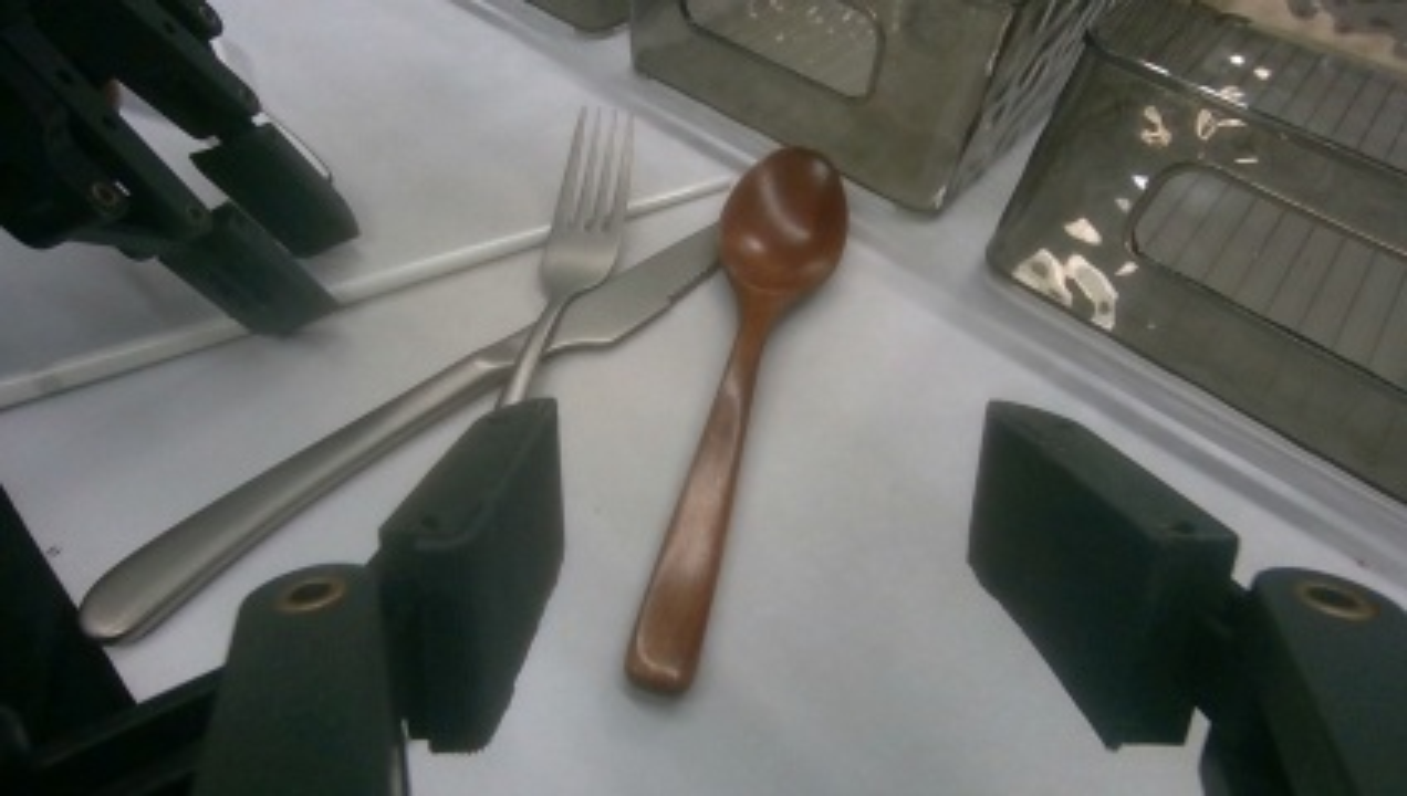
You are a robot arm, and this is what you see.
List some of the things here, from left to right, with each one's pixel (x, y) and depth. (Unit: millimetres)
1. silver table knife: [150, 582]; 163 mm
2. silver metal fork: [585, 237]; 236 mm
3. brown wooden spoon: [784, 223]; 225 mm
4. transparent gray plastic basket: [910, 101]; 228 mm
5. transparent gray plastic basket: [1212, 194]; 178 mm

